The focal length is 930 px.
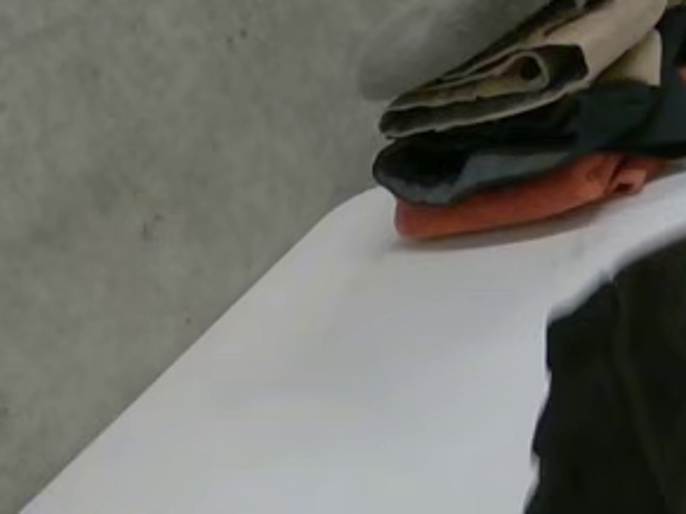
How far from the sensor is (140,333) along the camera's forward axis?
811 mm

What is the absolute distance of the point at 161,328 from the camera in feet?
2.715

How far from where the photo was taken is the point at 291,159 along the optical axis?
0.973 meters

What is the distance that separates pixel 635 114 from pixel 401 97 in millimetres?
173

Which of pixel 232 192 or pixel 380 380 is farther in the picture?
pixel 232 192

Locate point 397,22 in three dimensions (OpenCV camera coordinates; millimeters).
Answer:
(39, -170, 657)

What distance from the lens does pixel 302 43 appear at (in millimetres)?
1016

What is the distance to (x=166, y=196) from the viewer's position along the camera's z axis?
85.0 cm

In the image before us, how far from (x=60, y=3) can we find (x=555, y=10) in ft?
1.463

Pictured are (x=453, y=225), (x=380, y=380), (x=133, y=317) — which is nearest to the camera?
(x=380, y=380)

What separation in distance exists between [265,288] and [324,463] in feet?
1.195

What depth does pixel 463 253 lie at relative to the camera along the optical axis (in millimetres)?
691

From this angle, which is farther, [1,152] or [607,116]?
[1,152]

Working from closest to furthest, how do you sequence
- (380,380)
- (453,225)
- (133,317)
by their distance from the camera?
(380,380) → (453,225) → (133,317)

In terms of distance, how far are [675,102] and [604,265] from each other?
136 millimetres

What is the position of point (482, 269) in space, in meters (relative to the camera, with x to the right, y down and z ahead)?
(0.097, 0.008, 0.648)

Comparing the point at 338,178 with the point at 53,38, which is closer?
the point at 53,38

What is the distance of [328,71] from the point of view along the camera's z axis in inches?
40.86

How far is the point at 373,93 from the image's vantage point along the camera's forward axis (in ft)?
2.222

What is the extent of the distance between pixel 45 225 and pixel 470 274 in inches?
13.81

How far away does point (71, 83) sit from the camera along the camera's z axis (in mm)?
796

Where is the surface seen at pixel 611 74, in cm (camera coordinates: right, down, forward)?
(17.7, -12.1, 59.7)

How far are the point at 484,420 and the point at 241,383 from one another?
262 millimetres
